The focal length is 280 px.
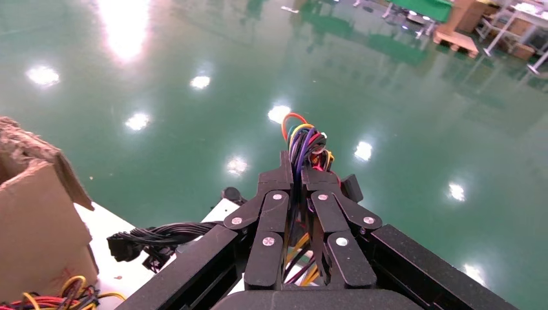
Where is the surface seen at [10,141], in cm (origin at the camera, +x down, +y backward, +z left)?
(-1.7, -29.6, 28.2)

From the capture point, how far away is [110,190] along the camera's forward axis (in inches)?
51.22

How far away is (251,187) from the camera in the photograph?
5.042 feet

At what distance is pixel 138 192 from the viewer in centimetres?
133.6

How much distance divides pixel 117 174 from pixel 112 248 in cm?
124.8

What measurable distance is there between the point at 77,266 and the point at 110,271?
102mm

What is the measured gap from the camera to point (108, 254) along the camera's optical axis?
47.9 cm

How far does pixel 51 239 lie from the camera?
30.6cm

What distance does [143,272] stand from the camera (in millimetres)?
472

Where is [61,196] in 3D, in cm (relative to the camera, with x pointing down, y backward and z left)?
(4.2, -30.1, 23.1)

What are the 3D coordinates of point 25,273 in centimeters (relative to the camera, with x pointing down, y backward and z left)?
(12.1, -29.2, 26.2)

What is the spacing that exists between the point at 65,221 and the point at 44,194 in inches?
1.87

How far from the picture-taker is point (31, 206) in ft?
0.90

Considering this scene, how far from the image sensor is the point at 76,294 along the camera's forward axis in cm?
23.4

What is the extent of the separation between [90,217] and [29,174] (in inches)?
11.51

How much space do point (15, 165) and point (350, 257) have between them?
0.38 meters

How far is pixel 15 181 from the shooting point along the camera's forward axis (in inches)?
10.08
